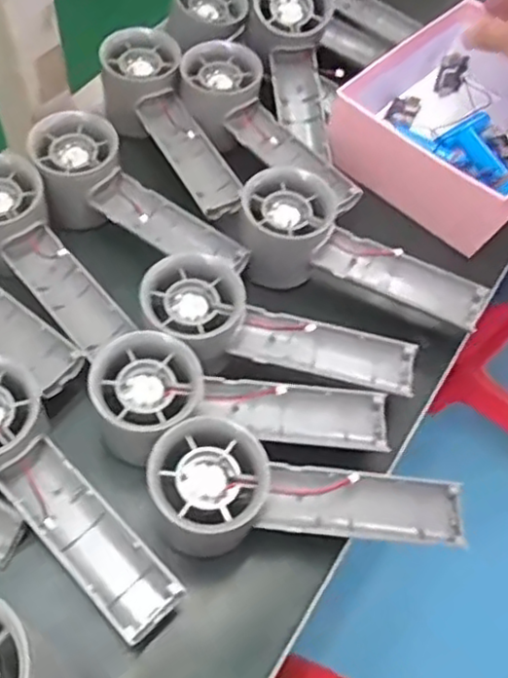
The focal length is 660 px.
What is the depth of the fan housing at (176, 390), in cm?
35.8
